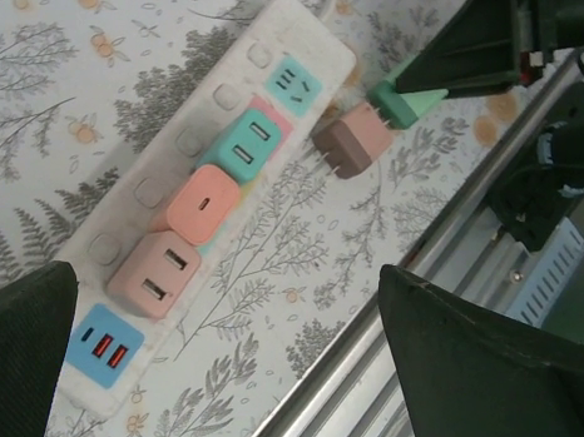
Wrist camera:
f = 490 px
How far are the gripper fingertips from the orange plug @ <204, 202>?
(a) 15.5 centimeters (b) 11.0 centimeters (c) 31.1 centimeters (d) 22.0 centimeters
(b) 11.0 centimeters
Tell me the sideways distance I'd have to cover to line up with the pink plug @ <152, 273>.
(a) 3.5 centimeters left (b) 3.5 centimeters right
(a) 3.5 centimeters left
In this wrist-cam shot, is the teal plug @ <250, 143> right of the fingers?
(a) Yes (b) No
(a) Yes
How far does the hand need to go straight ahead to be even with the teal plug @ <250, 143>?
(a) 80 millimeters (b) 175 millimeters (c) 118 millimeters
(c) 118 millimeters
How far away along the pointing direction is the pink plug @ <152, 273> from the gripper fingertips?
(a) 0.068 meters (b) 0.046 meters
(b) 0.046 meters
